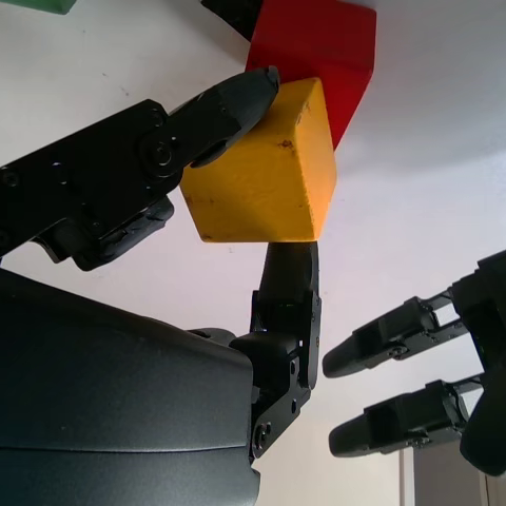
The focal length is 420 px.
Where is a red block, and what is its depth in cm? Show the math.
Location: (323, 39)
Opposite edges: (251, 48), (368, 82)
Size in the image = sqrt((368 - 251)**2 + (82 - 48)**2) = 122 px
Physical size ~ 4.7 cm
Distance from the camera = focal length * physical size / size in the image = 420 * 4.7 / 122 = 16.2 cm
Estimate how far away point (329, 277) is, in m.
0.375
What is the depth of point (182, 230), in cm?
36.4
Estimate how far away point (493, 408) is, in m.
0.136
